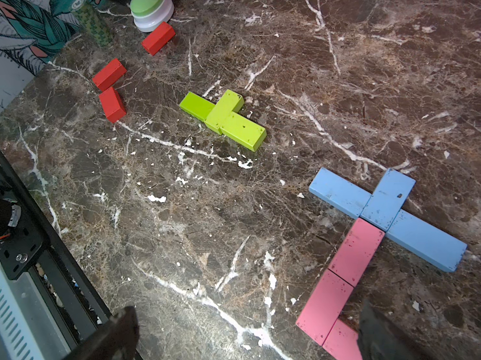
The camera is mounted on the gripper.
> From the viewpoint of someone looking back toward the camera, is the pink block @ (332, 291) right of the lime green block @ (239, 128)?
No.
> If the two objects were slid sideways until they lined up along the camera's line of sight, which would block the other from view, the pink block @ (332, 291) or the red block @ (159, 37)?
The pink block.
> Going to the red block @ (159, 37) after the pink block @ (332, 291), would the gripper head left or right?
Left.
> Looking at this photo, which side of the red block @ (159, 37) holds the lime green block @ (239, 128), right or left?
Right.
